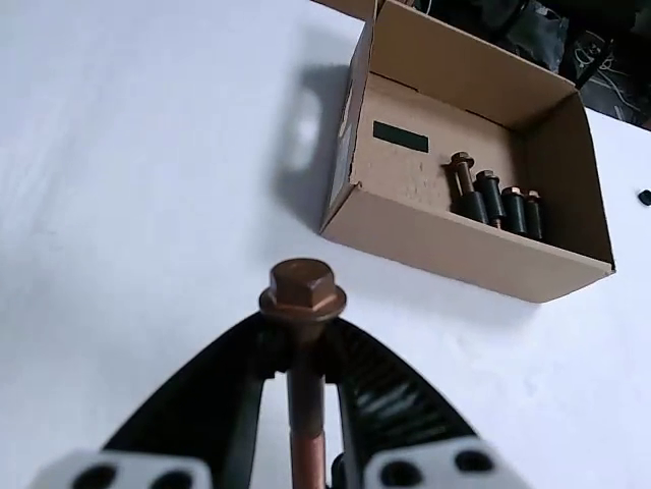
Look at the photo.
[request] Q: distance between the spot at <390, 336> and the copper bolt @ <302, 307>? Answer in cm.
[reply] That's roughly 19.0 centimeters.
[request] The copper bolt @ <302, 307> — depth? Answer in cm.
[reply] Somewhere near 11.8 centimeters.
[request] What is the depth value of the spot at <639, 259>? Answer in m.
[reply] Roughly 0.412 meters.
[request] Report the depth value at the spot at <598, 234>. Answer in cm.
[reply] Somewhere near 32.4 centimeters.
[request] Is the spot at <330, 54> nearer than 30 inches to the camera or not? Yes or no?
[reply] Yes
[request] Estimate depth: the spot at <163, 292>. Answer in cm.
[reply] The spot at <163, 292> sits about 26.3 centimeters away.
